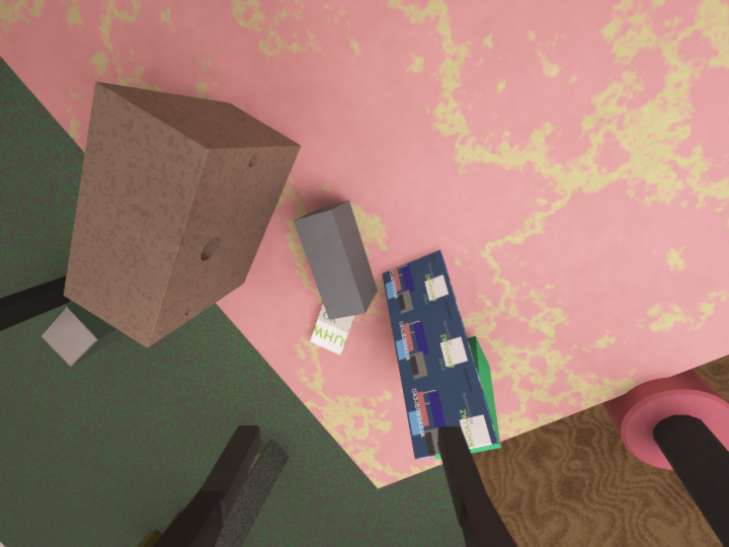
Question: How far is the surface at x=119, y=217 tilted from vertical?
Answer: roughly 90 degrees

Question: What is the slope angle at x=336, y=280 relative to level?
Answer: roughly 0 degrees

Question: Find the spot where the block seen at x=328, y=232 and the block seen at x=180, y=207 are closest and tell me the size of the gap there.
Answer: roughly 38 millimetres

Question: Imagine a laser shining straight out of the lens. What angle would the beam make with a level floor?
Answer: roughly 65 degrees

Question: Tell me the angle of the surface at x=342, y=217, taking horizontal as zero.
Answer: roughly 90 degrees

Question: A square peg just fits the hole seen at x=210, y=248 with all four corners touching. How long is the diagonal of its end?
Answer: roughly 22 millimetres

